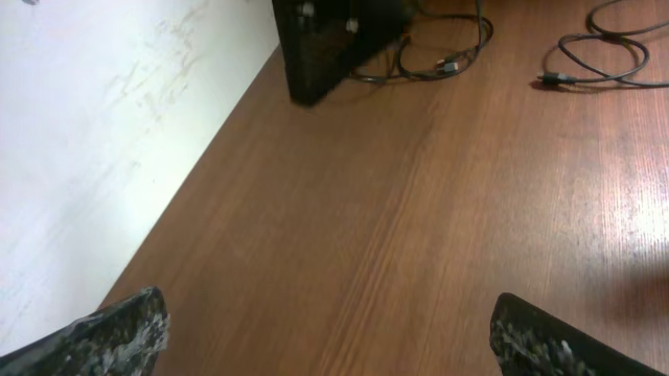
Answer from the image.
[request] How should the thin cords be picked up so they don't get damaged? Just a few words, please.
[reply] Gently, by the connector, without yanking.
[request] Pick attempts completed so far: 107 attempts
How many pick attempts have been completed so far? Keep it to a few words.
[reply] 107 attempts
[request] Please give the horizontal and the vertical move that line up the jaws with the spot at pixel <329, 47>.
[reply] Left 2mm, up 61mm
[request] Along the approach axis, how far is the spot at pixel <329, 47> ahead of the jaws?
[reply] Approx. 110mm
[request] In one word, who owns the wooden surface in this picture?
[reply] Unknown
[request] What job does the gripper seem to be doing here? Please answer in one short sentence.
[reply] It isn't clear, but it may be about to handle something on the wooden surface, with nothing visibly held yet.
